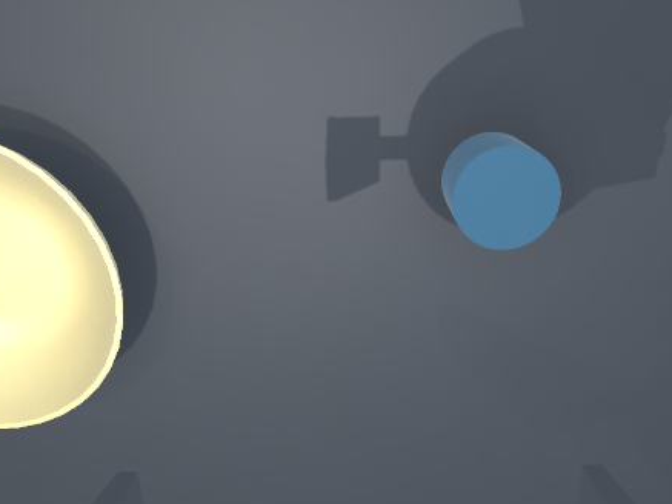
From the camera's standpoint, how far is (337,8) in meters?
0.270

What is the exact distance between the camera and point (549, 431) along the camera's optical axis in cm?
34.4

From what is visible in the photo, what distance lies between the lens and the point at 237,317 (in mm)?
327

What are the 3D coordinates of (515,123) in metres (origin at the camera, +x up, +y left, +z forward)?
(0.063, -0.088, 0.284)

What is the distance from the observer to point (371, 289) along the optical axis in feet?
1.041

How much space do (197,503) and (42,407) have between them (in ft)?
0.404

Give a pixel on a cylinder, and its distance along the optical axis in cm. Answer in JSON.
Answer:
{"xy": [500, 191], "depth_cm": 25.5}

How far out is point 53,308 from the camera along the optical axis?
0.326 metres

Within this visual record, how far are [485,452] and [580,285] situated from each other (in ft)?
0.395

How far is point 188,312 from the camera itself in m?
0.327

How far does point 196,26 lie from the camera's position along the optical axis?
0.905 ft

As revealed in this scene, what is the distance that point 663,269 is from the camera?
0.305 m

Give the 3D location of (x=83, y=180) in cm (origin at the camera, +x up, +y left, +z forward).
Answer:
(3.7, 13.1, 30.4)
